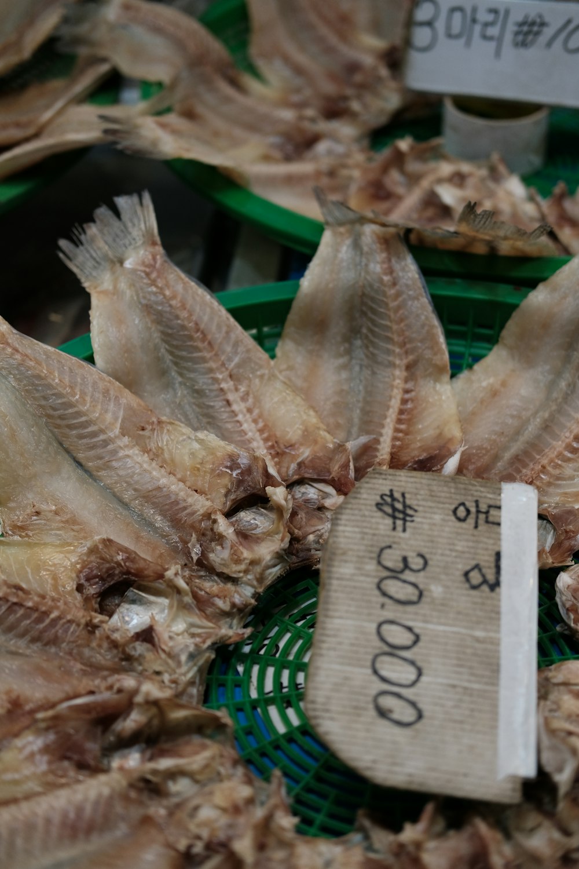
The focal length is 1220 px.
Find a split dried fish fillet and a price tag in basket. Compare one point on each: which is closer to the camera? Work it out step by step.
Split dried fish fillet: pixel (202, 353), depth: about 73.8 cm
Price tag in basket: pixel (431, 634), depth: about 59.7 cm
Comparison: 59.7 < 73.8
Closer to the camera: price tag in basket
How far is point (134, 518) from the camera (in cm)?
69.6
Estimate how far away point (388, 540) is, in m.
0.62
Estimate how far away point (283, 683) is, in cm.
67.8
